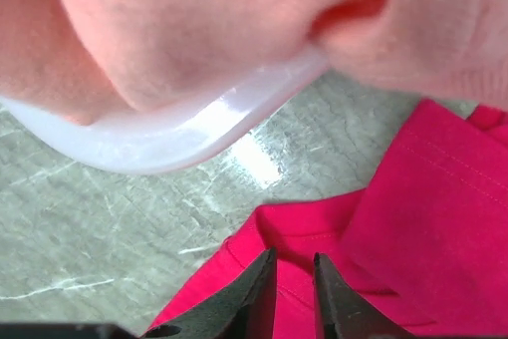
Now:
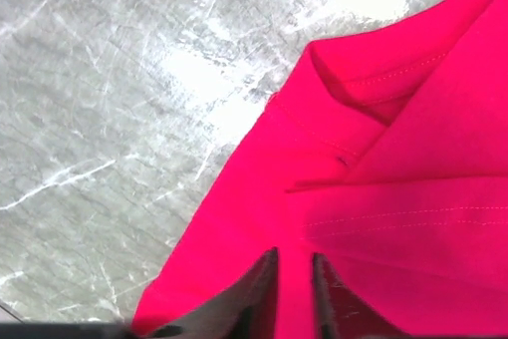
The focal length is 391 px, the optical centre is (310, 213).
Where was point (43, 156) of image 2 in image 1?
[55, 265]
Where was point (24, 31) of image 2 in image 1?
[57, 176]
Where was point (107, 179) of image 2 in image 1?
[105, 292]
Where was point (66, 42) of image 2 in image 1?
[88, 190]
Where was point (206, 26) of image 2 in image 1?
[202, 199]
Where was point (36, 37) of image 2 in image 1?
[66, 182]
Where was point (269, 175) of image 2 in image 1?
hidden
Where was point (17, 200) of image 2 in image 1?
[26, 294]
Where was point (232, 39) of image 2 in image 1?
[221, 212]
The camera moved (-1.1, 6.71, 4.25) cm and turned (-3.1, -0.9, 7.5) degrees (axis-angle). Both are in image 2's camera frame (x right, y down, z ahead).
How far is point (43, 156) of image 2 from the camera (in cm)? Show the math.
In image 1: (55, 265)
Lens distortion: small
With the camera's turn undone = (55, 265) rotated by (3.1, 0.9, -7.5) degrees = (73, 275)
Shift in y = 275 - 156 = 119 px
Pixels from centre = 275 - 213 = 62 px
Depth = (focal length · move down - pixels from centre · move ahead) / shift = (391 · 6.71 - 62 · 4.25) / 119 = (2623.61 - 263.5) / 119 = 2360.11 / 119 = 19.8 cm
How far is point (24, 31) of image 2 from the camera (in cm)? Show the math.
In image 1: (57, 176)
Lens distortion: small
With the camera's turn undone = (57, 176) rotated by (3.1, 0.9, -7.5) degrees = (61, 188)
Shift in y = 188 - 31 = 157 px
Pixels from centre = 188 - 213 = -25 px
Depth = (focal length · move down - pixels from centre · move ahead) / shift = (391 · 6.71 - (-25) · 4.25) / 157 = (2623.61 - (-106.25)) / 157 = 2729.86 / 157 = 17.4 cm
